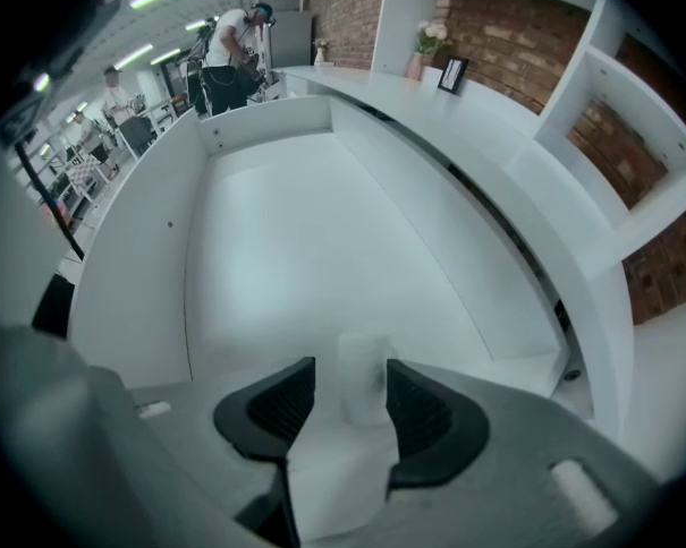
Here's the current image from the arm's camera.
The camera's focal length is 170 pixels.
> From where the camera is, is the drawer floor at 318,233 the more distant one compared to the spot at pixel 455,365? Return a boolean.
True
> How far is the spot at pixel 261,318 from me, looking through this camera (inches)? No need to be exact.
5 inches.
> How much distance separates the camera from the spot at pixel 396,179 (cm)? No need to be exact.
19 centimeters.
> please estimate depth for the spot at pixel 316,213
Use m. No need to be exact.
0.19 meters.
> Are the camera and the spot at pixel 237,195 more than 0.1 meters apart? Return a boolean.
True
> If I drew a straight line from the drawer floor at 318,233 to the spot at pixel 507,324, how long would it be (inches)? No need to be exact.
8 inches.
